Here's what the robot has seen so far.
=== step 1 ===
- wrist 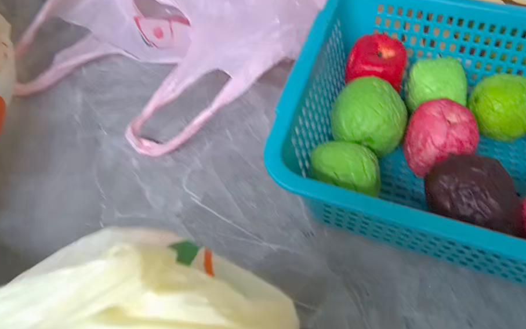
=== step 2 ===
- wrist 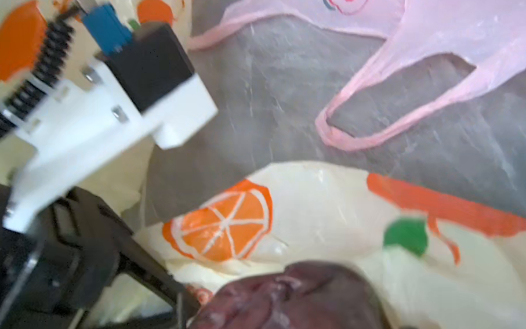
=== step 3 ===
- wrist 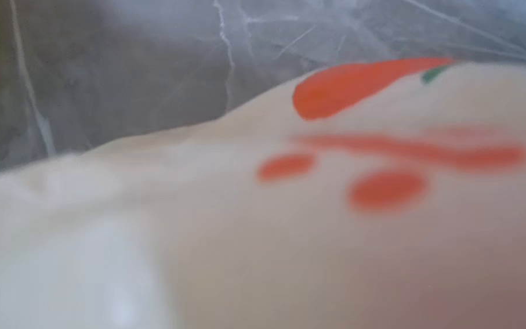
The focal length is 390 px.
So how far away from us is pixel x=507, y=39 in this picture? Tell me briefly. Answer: Pixel x=507, y=39 has a depth from the camera of 182 mm.
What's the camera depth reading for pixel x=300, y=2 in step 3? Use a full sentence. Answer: The camera is separated from pixel x=300, y=2 in step 3 by 204 mm.
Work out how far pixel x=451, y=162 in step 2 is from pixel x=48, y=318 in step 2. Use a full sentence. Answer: The actual distance between pixel x=451, y=162 in step 2 and pixel x=48, y=318 in step 2 is close to 289 mm.
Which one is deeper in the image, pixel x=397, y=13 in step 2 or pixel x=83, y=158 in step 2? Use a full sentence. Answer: For pixel x=83, y=158 in step 2 versus pixel x=397, y=13 in step 2, the deeper object is pixel x=397, y=13 in step 2.
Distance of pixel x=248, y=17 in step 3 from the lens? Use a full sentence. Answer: From where the picture was taken, pixel x=248, y=17 in step 3 is about 207 mm away.
